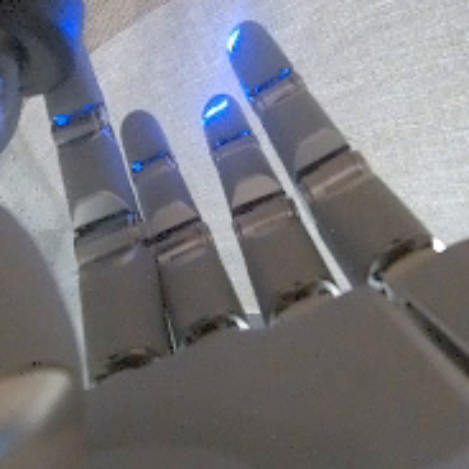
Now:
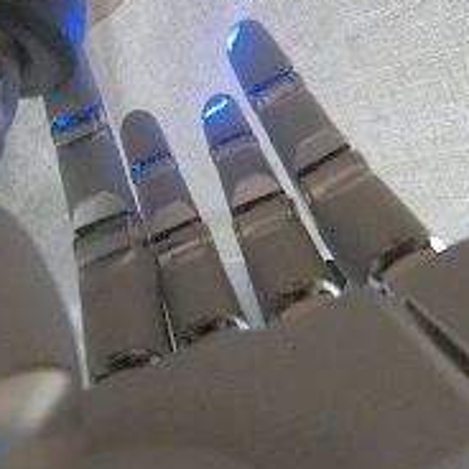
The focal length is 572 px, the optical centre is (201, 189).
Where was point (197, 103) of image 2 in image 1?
hidden
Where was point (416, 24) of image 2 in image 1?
[377, 100]
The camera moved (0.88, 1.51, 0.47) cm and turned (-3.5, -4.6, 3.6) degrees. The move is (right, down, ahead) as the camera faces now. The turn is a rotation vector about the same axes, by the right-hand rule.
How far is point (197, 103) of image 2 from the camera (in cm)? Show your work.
Match in image 1: hidden, so can't triangulate
Estimated depth ≈ 71.9 cm
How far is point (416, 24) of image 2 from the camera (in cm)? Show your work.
Match in image 1: (377, 100)
Lens distortion: small, but non-square pixels can throw off triangulation
Estimated depth ≈ 50.1 cm
